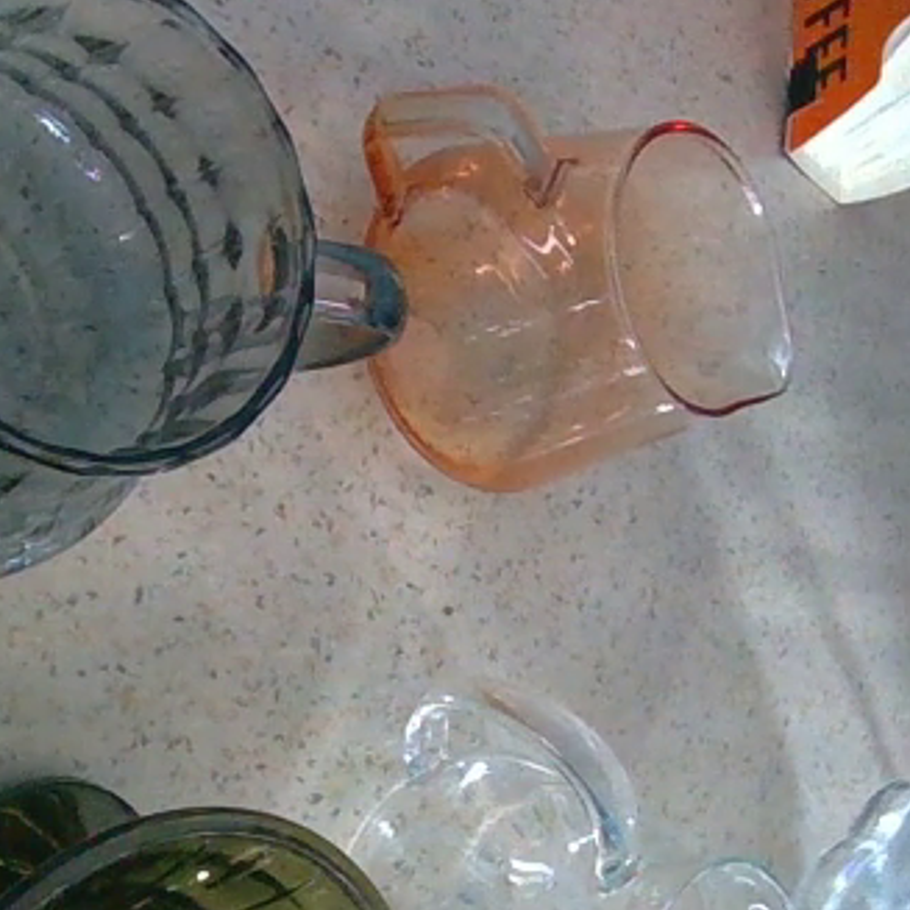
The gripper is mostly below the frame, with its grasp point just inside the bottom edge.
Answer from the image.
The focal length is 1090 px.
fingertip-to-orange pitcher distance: 19.2 centimeters
